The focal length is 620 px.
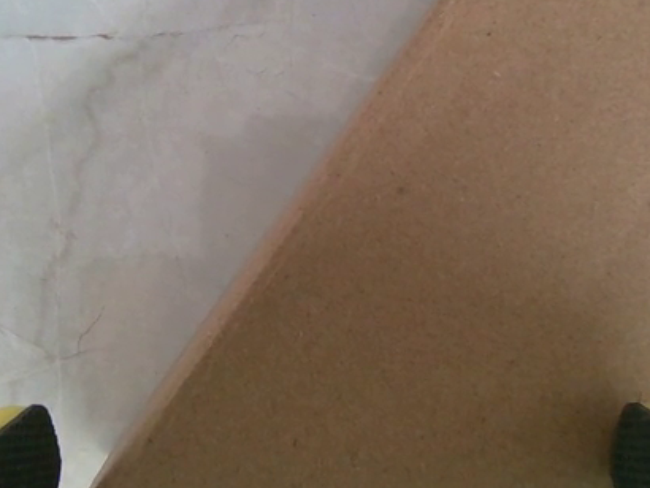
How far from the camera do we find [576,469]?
0.306 feet

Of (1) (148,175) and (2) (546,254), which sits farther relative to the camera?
(1) (148,175)

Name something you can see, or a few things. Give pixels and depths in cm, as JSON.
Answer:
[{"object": "table", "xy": [68, 59], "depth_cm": 12.8}, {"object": "paper box", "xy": [542, 219], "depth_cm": 8.7}]

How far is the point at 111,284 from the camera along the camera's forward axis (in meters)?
0.135

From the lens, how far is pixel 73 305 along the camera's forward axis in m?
0.135

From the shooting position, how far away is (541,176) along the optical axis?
3.39 inches

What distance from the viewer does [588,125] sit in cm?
8.6

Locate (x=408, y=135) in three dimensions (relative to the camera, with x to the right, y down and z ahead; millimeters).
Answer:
(11, -15, 84)

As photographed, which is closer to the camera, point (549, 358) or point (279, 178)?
point (549, 358)

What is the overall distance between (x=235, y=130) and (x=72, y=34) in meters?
0.039

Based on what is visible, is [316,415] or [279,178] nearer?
[316,415]

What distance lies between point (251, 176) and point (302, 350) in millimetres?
59

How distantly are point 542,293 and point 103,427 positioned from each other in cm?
10.0

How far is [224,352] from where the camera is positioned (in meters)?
0.084

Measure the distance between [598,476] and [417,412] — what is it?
0.099 feet

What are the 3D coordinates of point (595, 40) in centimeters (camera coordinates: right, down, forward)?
(3.8, -2.8, 8.4)

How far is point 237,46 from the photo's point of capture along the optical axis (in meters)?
0.131

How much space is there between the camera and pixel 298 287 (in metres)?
0.085
